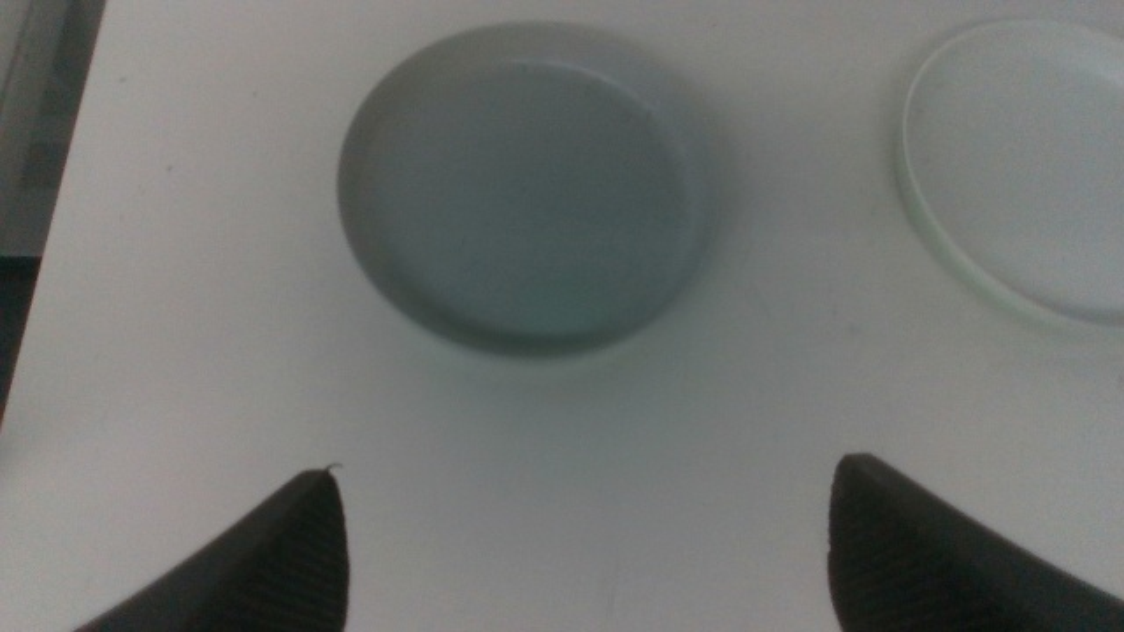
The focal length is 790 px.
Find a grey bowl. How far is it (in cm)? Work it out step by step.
Pixel: (525, 185)
Edge pixels: (338, 189), (720, 189)
Apparent size = 720 − 338 = 382 px
Actual size ≈ 18.8 cm
Distance = focal length × actual size ÷ apparent size = 790 × 18.8 ÷ 382 = 38.9 cm
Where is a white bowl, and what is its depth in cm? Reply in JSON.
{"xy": [1030, 158], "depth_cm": 42.5}
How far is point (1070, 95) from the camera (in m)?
0.444
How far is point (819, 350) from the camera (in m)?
0.377
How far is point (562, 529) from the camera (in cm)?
33.7
